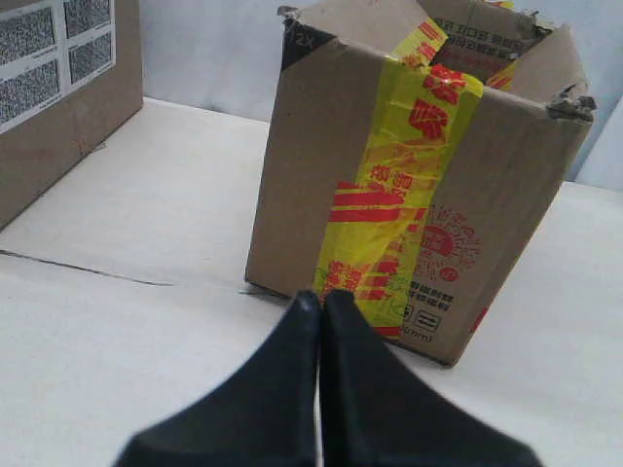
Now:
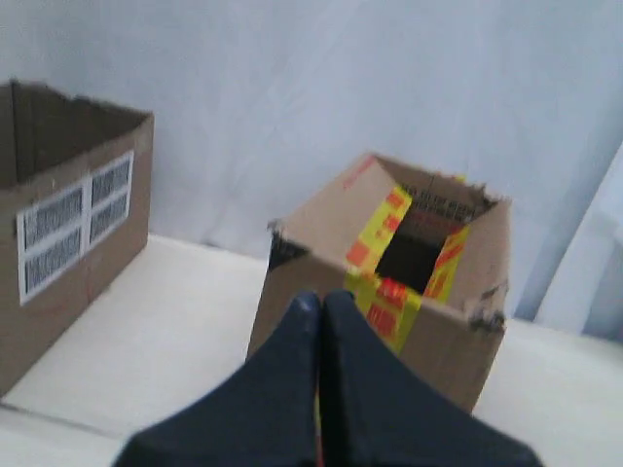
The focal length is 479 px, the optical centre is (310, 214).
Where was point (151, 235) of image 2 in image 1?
[147, 99]
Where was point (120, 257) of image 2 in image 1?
[112, 113]
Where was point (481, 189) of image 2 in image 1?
[532, 15]
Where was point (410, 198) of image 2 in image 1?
[445, 33]
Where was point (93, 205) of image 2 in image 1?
[70, 37]
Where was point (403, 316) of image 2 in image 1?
[458, 109]
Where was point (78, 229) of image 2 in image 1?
[53, 61]
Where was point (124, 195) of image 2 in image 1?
[107, 35]
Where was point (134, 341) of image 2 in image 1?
[134, 196]
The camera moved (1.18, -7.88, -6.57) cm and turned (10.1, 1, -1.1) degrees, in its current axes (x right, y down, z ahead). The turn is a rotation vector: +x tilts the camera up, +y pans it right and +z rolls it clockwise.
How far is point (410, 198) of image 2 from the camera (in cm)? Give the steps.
Same point in image 1: (445, 33)
Lens distortion: small
Corrected for the turn = (445, 33) rotated by (-10.1, -1, 1.1) degrees = (432, 127)
Parallax in y = 127 - 198 = -71 px
Pixels from centre = 127 - 214 = -87 px
Depth = (focal length * move down - pixels from centre * move ahead) / parallax = (479 * (-7.88) - (-87) * (-6.57)) / (-71) = (-3774.52 - 571.59) / (-71) = -4346.11 / (-71) = 61.2 cm
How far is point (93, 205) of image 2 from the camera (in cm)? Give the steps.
Same point in image 1: (70, 37)
Lens distortion: small
Corrected for the turn = (70, 37) rotated by (-10.1, -1, 1.1) degrees = (74, 123)
Parallax in y = 123 - 205 = -82 px
Pixels from centre = 123 - 214 = -91 px
Depth = (focal length * move down - pixels from centre * move ahead) / parallax = (479 * (-7.88) - (-91) * (-6.57)) / (-82) = (-3774.52 - 597.87) / (-82) = -4372.39 / (-82) = 53.3 cm
